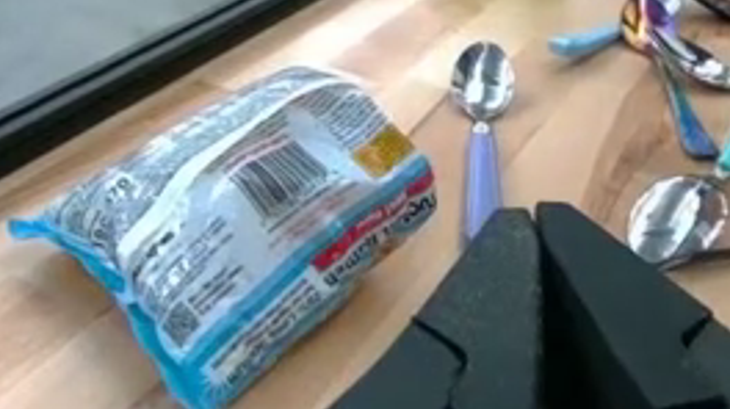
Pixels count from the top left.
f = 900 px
<question>What's the actual width across the food packet at (230, 227)? Use metres. Roughly is fine. Leave out the unit.</question>
<answer>0.11</answer>
<question>Please report the distance between the lens and the food packet at (230, 227). Use metres. Roughly is fine. Leave out the unit.</question>
<answer>0.29</answer>
<question>Estimate how far from the lens the spoon at (482, 81) is. Use metres. Roughly is fine. Leave out the unit.</question>
<answer>0.49</answer>
